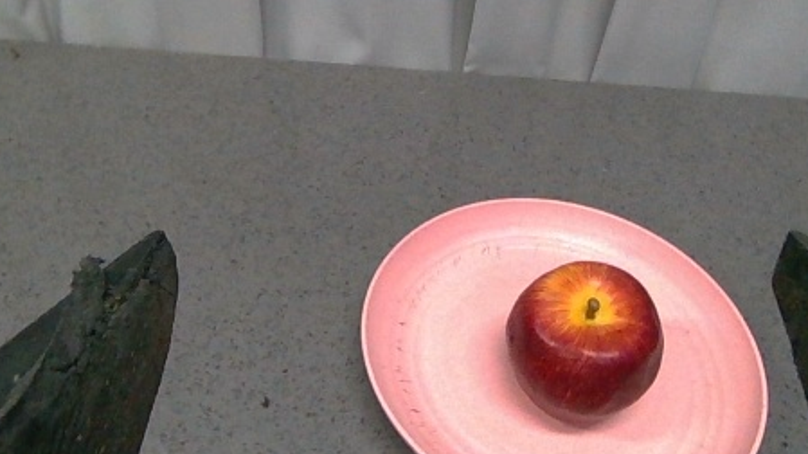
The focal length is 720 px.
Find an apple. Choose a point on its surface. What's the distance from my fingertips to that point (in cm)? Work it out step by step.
Where the fingertips would meet: at (474, 254), depth: about 10.2 cm
Apple: at (585, 330), depth: about 35.7 cm
Forward = object depth - fingertip depth = 35.7 - 10.2 = 25.5 cm
Right of the fingertips: about 8.1 cm
Down from the fingertips: about 8.4 cm
Straight-line distance = sqrt(forward^2 + right^2 + down^2) = sqrt(25.5^2 + 8.1^2 + 8.4^2) = 28.0 cm
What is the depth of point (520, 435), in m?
0.38
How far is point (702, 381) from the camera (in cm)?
40.8
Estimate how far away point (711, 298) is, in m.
0.45
